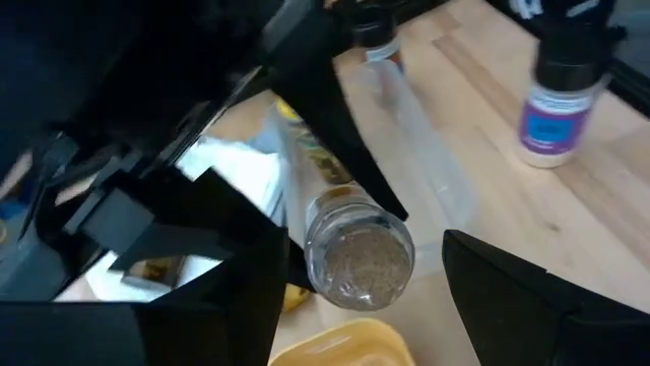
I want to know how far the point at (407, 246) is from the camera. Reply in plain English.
Roughly 11.4 centimetres from the viewpoint.

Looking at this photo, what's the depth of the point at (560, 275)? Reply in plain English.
Around 24.2 centimetres.

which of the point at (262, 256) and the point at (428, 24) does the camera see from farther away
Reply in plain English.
Farther: the point at (428, 24)

